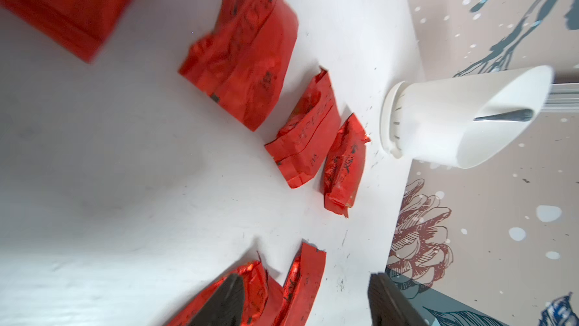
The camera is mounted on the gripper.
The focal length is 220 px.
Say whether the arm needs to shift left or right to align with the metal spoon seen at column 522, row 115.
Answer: From what I can see, right.
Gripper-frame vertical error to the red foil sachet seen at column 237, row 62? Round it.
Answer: You'd move 3 inches up.
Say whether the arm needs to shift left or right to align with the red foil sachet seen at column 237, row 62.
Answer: From what I can see, left.
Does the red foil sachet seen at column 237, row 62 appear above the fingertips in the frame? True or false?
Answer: True.
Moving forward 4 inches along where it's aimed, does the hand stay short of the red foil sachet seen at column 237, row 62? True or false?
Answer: False.
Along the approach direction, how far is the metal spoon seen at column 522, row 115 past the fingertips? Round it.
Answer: The metal spoon seen at column 522, row 115 is 9 inches ahead.
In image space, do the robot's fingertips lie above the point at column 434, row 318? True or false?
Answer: True.
